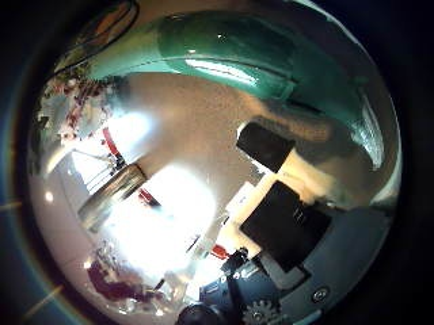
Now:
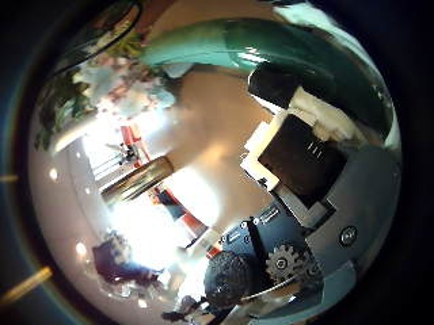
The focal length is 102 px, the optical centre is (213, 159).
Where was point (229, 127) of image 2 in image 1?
[176, 111]
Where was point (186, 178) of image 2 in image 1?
[160, 186]
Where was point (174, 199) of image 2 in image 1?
hidden
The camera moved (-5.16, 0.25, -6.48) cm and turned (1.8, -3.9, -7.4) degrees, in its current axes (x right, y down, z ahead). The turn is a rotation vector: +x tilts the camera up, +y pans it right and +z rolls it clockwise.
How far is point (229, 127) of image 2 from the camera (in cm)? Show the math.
Same point in image 1: (176, 111)
Lens distortion: too large to triangulate
Depth ≈ 16.2 cm
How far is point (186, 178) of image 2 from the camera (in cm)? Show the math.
Same point in image 1: (160, 186)
Lens distortion: too large to triangulate
Depth ≈ 34.1 cm
